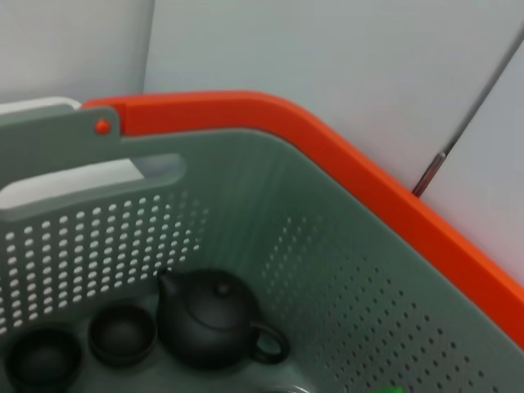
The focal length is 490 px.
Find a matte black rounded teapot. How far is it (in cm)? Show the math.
Position in the image: (210, 323)
Endpoints: (223, 271), (223, 367)
Apparent size = 367 - 271 = 96 px
Real size ~ 7.0 cm
Depth = focal length * real size / apparent size = 490 * 7.0 / 96 = 35.7 cm
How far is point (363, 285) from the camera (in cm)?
32.6
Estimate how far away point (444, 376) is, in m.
0.29
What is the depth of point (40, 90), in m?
0.57
